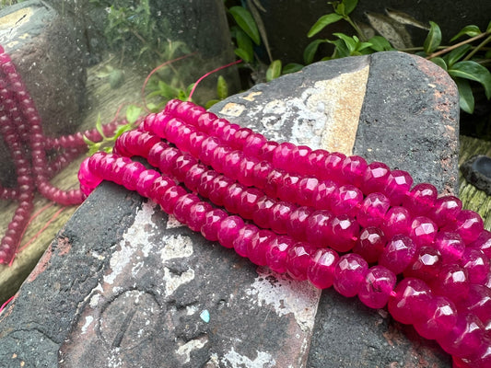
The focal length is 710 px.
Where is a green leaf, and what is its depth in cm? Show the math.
Location: (246, 22)
Edges: (234, 6), (260, 42)
Size in pixels = √((260 − 234)² + (42 − 6)²) = 44 px
Physical size ≈ 1.6 cm
Distance from the camera = focal length × physical size / size in pixels = 710 × 1.6 / 44 = 25.8 cm
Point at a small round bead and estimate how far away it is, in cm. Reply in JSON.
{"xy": [410, 301], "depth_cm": 12.7}
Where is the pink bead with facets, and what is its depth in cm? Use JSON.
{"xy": [322, 268], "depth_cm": 13.4}
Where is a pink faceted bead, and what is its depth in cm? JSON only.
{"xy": [463, 337], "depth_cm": 12.4}
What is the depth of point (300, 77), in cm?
18.7
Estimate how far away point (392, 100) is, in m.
0.17
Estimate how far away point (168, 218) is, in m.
0.16
